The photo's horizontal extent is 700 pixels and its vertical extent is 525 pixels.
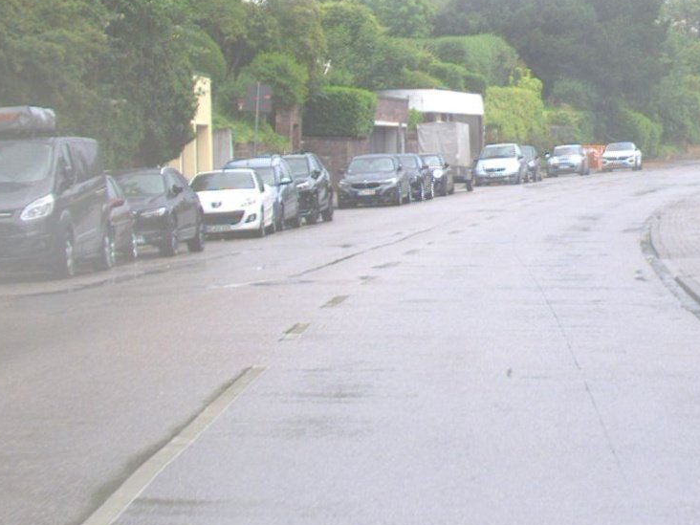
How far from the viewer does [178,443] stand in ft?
55.5

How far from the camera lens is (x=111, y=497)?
14.5 metres

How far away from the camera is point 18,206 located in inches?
1711

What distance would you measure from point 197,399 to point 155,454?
3377 mm

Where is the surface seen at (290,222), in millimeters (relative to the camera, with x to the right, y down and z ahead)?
(-1203, -792, 65755)

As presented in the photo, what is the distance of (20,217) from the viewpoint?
142 feet

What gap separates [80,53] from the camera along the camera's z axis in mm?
56496

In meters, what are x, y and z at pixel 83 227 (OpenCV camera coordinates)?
(-3.51, -0.46, 43.47)

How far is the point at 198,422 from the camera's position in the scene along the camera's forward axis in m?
18.4

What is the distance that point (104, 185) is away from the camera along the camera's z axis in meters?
43.4

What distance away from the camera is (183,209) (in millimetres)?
53896

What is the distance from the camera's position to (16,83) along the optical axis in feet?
184

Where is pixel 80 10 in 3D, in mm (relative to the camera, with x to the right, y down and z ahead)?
(-4651, -4345, 56876)
